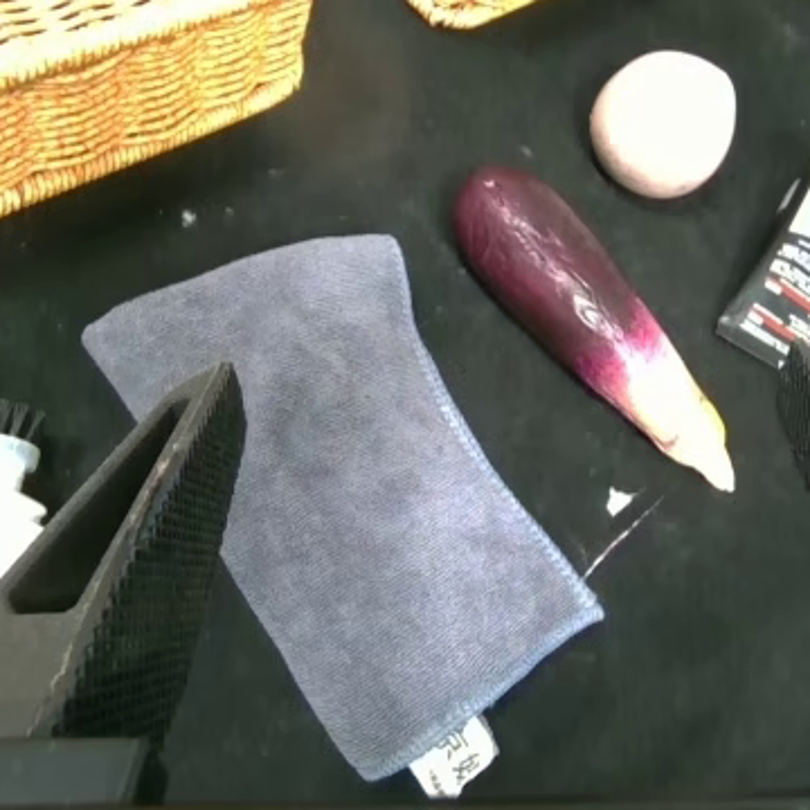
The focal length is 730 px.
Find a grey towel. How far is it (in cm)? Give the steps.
Location: (412, 588)
Edge pixels: (224, 269), (493, 698)
Size in pixels = sqrt((493 - 224)^2 + (698 - 269)^2) = 506 px
Actual size ≈ 16.5 cm
Depth = focal length * actual size / size in pixels = 730 * 16.5 / 506 = 23.8 cm
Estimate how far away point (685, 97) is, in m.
0.331
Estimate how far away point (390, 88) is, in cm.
33.0
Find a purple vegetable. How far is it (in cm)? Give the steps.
Location: (543, 266)
Edge pixels: (468, 181), (732, 474)
Size in pixels = sqrt((732 - 468)^2 + (474 - 181)^2) = 394 px
Actual size ≈ 16.8 cm
Depth = focal length * actual size / size in pixels = 730 * 16.8 / 394 = 31.1 cm
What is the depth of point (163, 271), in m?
0.266
